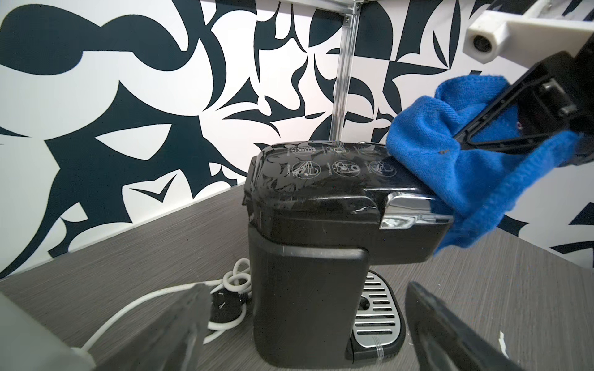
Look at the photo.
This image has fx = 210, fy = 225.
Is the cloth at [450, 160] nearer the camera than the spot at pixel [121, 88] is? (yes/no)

Yes.

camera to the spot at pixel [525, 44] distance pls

6.7 inches.

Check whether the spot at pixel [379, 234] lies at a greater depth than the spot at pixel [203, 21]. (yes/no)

No.

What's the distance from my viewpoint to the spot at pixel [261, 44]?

19.9 inches.

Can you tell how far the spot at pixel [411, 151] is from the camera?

6.7 inches.

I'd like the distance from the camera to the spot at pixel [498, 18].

7.0 inches.

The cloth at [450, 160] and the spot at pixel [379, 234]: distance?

2.9 inches.

